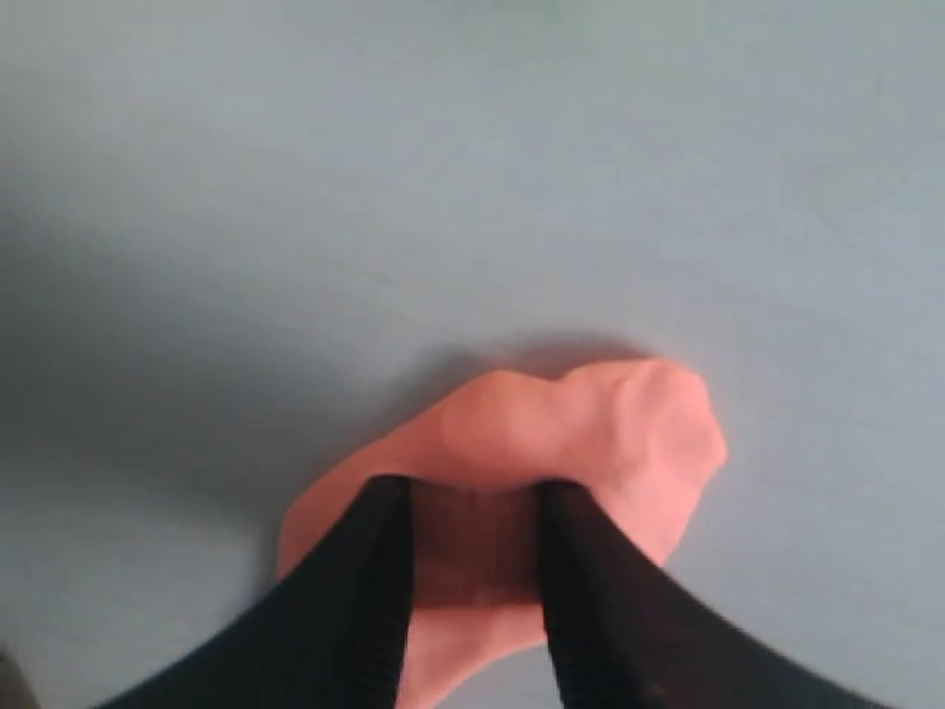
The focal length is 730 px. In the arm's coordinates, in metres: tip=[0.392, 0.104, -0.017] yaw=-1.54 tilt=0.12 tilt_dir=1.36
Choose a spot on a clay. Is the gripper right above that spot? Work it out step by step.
Clay: pixel (628, 429)
Going straight down, the gripper lands at: (479, 531)
Error right in the picture ~ 0.022 m
Error up in the picture ~ 0.023 m
Picture right, in the arm's axes = (cos(yaw), sin(yaw)) = (cos(-1.54), sin(-1.54)) = (0.031, -1.000)
Picture up, in the arm's axes = (-sin(yaw), cos(yaw)) = (1.000, 0.031)
Move = error right * picture right + error up * picture up = 0.022 * (0.031, -1.000) + 0.023 * (1.000, 0.031) = (0.024, -0.021) m
New position = tip + move = (0.392, 0.104) + (0.024, -0.021) = (0.416, 0.083) m
Length of the move = sqrt(0.024**2 + (-0.021)**2) = 0.032 m
Lined up (within 0.02 m)? 0.032 >= 0.02, so no
